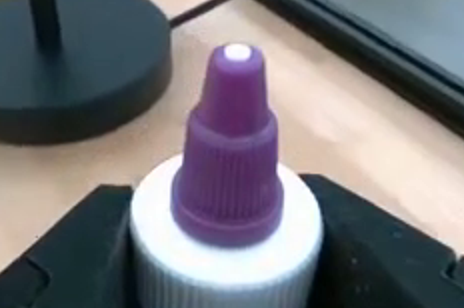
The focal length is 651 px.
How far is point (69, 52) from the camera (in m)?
0.39
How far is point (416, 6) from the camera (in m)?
2.12
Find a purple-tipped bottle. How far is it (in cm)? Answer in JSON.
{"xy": [225, 197], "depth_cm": 7.8}
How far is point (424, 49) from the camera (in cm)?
191.9
